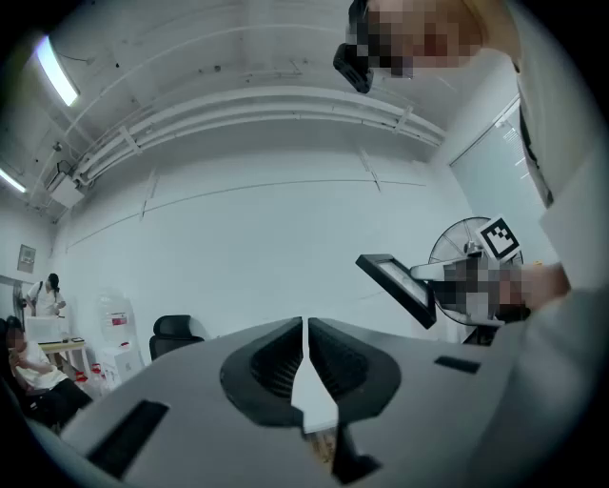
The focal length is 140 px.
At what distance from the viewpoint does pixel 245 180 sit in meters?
1.232

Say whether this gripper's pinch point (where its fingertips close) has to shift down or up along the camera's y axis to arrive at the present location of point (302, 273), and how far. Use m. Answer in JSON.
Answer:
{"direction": "down", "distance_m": 0.157}

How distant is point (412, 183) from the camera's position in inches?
60.24

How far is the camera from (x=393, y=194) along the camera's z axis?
1.404m

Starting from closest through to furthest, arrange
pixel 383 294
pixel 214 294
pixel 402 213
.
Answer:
pixel 214 294 → pixel 383 294 → pixel 402 213

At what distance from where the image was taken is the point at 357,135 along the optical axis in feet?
5.525

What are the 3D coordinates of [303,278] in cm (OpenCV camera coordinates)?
(-0.8, 25.1, 103.4)

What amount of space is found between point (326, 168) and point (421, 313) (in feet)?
5.050

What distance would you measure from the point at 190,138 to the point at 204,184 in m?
1.039

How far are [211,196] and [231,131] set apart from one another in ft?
3.575

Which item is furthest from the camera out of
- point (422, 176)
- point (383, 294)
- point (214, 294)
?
point (422, 176)

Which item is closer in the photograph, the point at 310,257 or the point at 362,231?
the point at 310,257

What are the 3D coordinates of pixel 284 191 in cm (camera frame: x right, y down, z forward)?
(-18.1, -48.3, 124.1)

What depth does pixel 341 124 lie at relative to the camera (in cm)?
174.1

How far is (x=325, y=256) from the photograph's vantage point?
1103 millimetres

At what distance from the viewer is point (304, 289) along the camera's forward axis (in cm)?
101.1

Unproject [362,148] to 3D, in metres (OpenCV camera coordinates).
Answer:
(0.756, -1.258, 1.593)

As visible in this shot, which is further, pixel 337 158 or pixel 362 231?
pixel 337 158

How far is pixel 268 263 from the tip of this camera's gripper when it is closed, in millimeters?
972

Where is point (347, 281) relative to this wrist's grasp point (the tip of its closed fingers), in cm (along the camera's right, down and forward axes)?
(32.9, 23.2, 95.2)

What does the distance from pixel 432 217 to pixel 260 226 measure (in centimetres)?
195.4

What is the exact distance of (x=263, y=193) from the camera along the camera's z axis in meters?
1.210

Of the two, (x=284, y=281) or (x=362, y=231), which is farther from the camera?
(x=362, y=231)

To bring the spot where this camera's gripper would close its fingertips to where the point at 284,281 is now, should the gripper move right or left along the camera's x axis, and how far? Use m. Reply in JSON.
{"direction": "left", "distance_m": 0.153}

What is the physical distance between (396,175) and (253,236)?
5.905 ft

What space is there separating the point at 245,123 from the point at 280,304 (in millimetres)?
2244

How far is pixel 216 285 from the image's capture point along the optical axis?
3.095 feet
